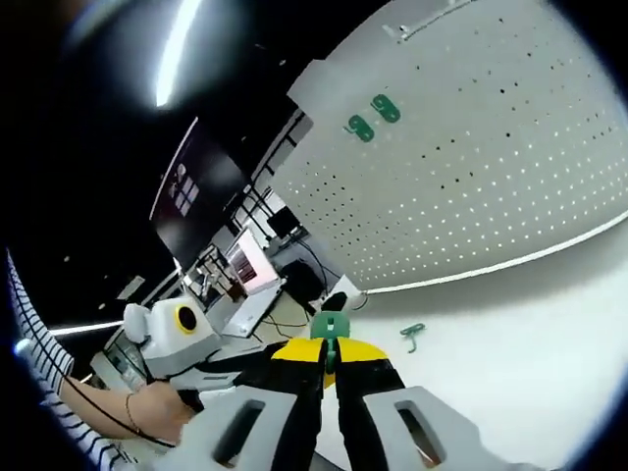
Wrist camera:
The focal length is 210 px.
<question>Report the depth difference of the spot at (406, 290) with respect to the spot at (442, 275). In centimeters, please. Digits only.</question>
<answer>6.9</answer>
<question>How far does the spot at (392, 294) lie from the point of view of this shot? In centimeters, please. Digits only.</question>
<answer>45.1</answer>
<question>I'd like to know the distance between the spot at (406, 290) and the spot at (288, 188). In centimeters, please. Digits only.</question>
<answer>34.3</answer>
<question>What distance separates the spot at (241, 280) from the camera? In centimeters, please. Digits only.</question>
<answer>91.8</answer>
<question>Report the depth value at the spot at (390, 340). In centimeters, please. Digits only.</question>
<answer>33.7</answer>
<question>Camera-to-spot at (435, 334) range? In centimeters, please. Digits only.</question>
<answer>27.7</answer>
<question>how far is it the spot at (392, 294) to the spot at (442, 275)
In centimeters, please. Digits only.</question>
<answer>13.4</answer>
